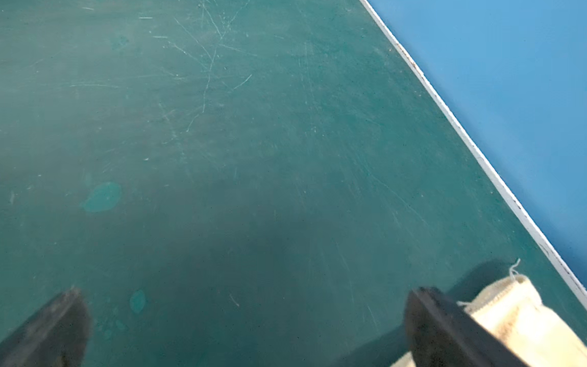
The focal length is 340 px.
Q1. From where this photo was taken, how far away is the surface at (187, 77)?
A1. about 9.0in

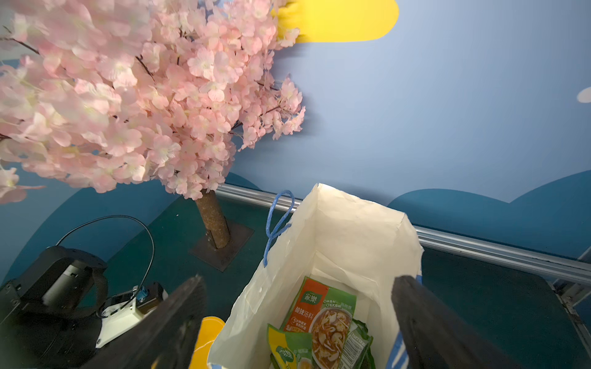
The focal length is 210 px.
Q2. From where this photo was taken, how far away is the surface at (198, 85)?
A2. about 13.5in

